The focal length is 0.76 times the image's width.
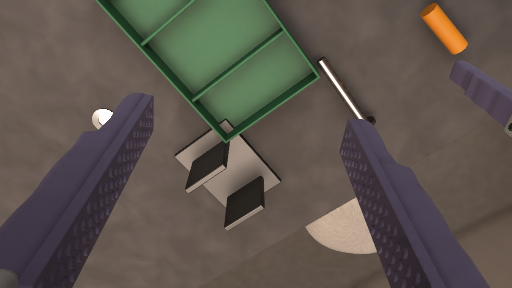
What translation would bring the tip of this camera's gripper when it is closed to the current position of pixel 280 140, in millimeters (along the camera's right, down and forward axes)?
(35, 4, 347)

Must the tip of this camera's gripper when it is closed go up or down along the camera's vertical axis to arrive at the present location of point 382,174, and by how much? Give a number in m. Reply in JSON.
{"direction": "down", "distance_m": 0.018}

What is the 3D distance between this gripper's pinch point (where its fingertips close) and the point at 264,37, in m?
0.302

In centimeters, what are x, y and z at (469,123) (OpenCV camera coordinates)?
(27.3, -2.6, 50.3)

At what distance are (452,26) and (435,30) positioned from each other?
1.8 cm

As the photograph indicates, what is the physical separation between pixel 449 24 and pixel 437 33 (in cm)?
1.4

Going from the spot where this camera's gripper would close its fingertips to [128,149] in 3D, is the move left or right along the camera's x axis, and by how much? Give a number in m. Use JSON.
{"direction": "left", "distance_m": 0.040}

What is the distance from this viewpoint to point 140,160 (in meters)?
0.530

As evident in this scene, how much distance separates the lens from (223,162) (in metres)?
0.449

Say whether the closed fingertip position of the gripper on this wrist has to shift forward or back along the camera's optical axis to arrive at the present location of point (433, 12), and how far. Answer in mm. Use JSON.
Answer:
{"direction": "forward", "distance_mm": 252}

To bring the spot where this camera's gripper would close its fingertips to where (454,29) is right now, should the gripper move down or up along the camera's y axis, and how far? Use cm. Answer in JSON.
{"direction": "up", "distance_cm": 11.7}

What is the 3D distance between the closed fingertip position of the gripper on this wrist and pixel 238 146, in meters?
0.343

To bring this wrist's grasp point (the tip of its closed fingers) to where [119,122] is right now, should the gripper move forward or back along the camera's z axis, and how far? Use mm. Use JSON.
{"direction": "back", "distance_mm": 33}

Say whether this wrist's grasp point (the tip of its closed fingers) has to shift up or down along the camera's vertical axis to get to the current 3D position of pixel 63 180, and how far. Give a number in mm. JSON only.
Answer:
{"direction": "down", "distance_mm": 18}

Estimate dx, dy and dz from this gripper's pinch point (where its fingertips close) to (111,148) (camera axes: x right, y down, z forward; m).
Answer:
(-0.042, 0.010, -0.048)

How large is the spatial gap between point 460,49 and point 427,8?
5.9cm

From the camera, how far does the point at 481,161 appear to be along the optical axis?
143.6cm

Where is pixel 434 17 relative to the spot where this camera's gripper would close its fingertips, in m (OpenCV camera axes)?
(0.194, -0.127, 0.254)

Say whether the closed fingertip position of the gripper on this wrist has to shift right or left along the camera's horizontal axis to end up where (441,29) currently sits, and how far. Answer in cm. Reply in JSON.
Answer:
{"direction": "right", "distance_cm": 20.5}

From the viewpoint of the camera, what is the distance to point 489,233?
1.508 m
